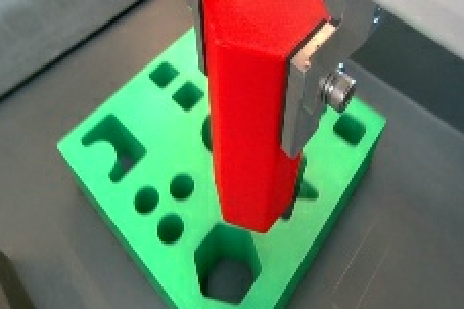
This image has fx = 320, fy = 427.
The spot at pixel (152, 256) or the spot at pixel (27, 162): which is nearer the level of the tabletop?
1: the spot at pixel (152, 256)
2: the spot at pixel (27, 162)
2: the spot at pixel (27, 162)
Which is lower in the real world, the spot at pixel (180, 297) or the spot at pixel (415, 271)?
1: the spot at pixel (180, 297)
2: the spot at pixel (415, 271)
2: the spot at pixel (415, 271)
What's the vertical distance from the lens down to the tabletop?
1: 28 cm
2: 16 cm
1: 28 cm
